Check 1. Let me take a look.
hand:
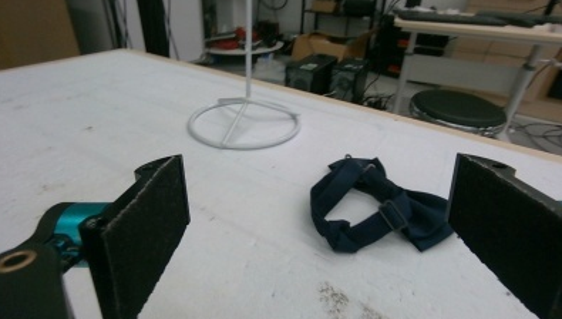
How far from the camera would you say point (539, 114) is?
210.9 cm.
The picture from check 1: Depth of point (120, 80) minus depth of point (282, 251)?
28.9 cm.
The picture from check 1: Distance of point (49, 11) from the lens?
165.5 cm.
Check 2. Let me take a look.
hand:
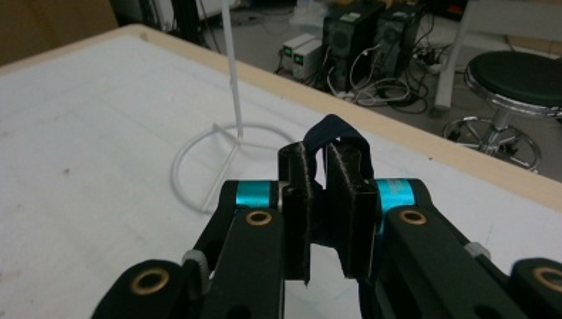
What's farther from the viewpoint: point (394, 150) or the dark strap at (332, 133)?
Point (394, 150).
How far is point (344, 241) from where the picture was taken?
8.4 cm.
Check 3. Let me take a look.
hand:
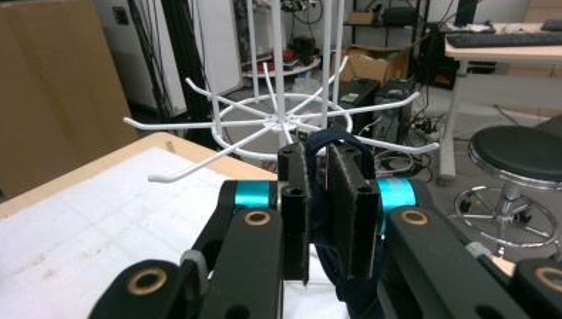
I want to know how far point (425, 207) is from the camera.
8.0 cm.
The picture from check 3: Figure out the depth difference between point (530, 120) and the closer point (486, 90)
42.8 cm.
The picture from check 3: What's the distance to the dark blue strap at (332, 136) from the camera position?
12.9 cm.
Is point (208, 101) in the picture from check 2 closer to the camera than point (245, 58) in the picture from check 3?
Yes.
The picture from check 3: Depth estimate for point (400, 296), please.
6.8 cm.
